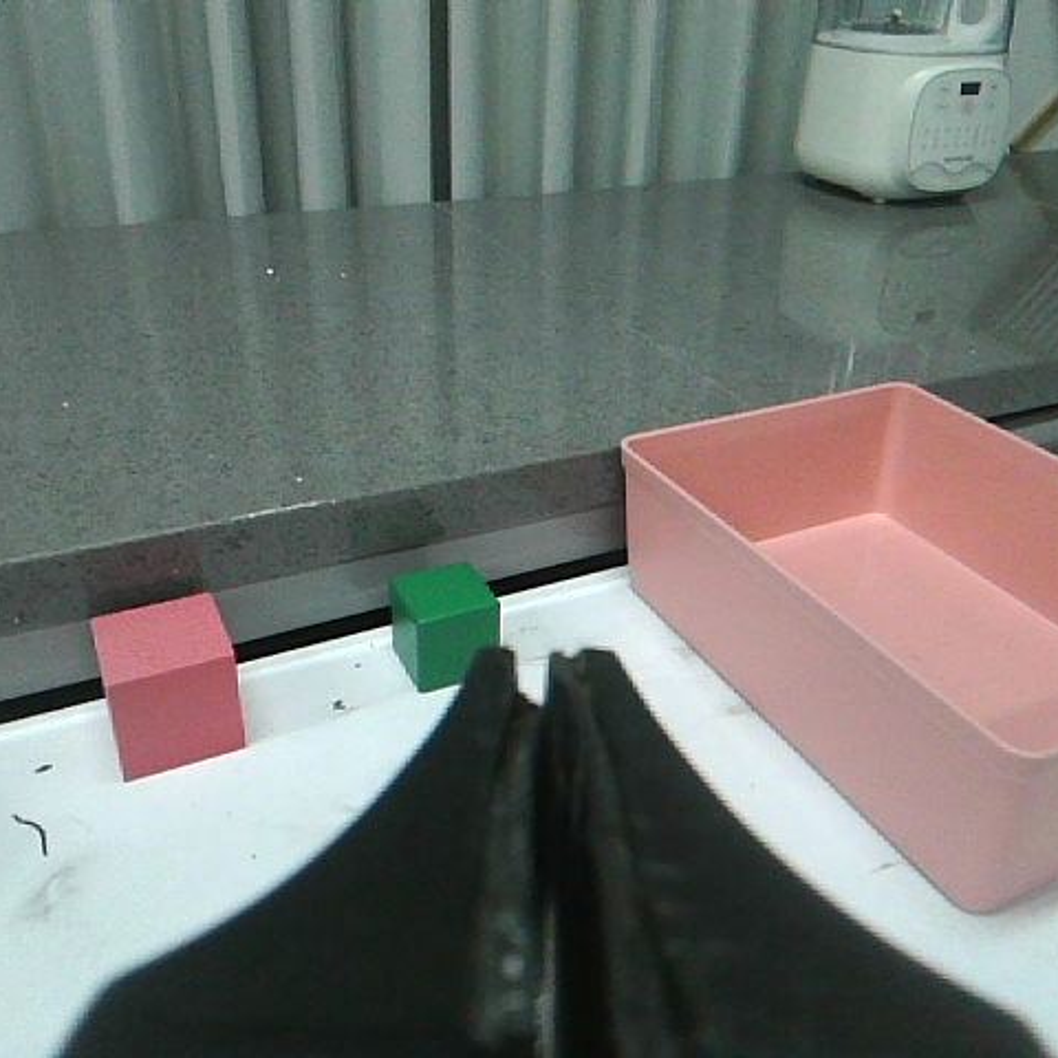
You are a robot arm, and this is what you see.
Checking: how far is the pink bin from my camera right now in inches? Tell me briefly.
The distance between the lens and the pink bin is 25.6 inches.
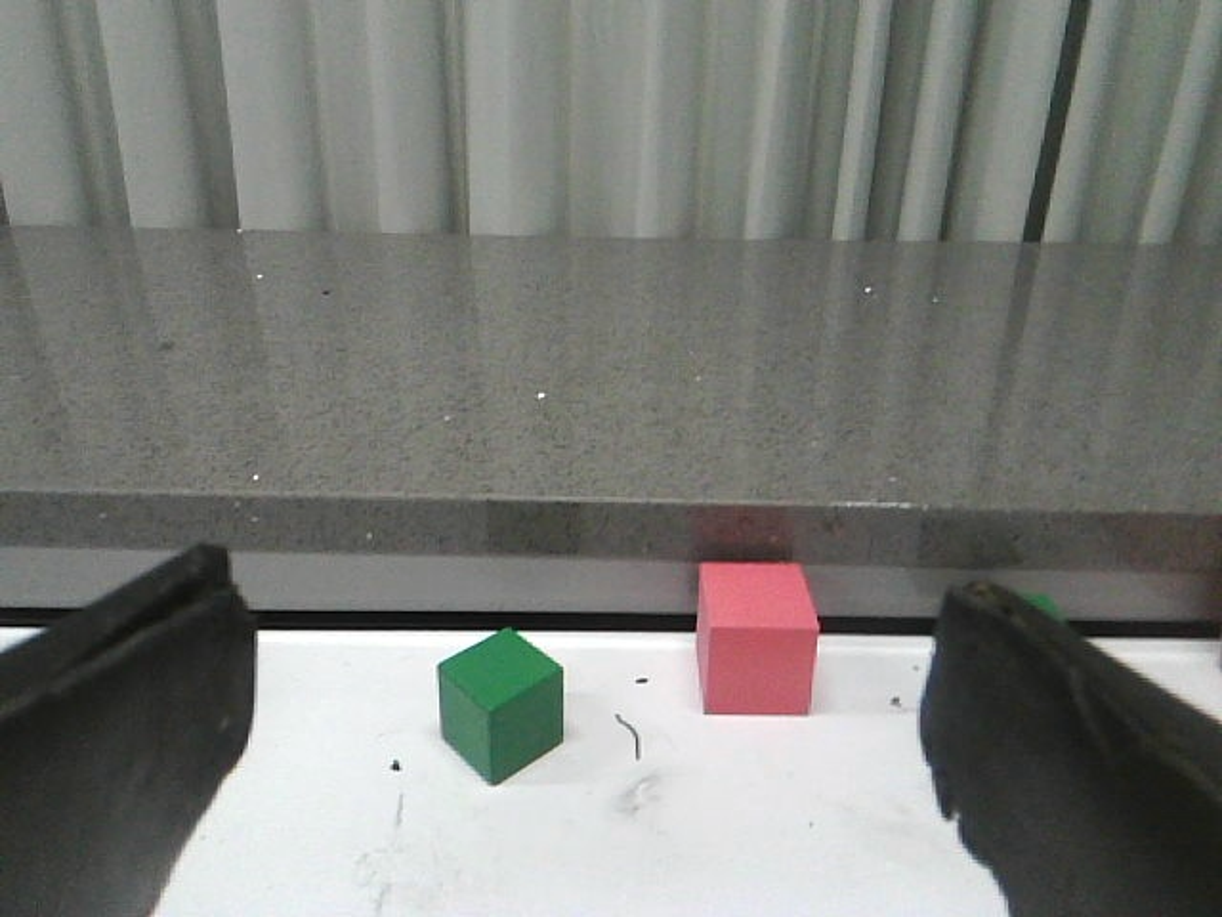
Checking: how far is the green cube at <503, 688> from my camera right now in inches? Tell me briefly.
The distance between the lens and the green cube at <503, 688> is 18.5 inches.
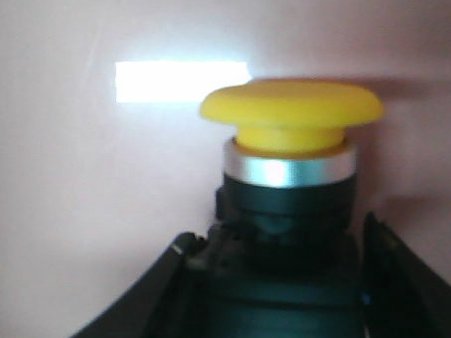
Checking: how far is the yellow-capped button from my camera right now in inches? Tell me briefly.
The distance between the lens and the yellow-capped button is 3.5 inches.
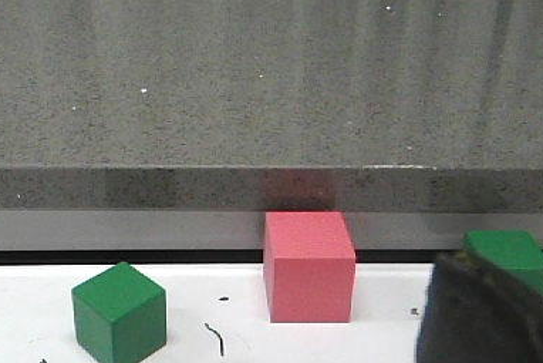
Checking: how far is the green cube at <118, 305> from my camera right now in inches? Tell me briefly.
The distance between the lens and the green cube at <118, 305> is 18.5 inches.
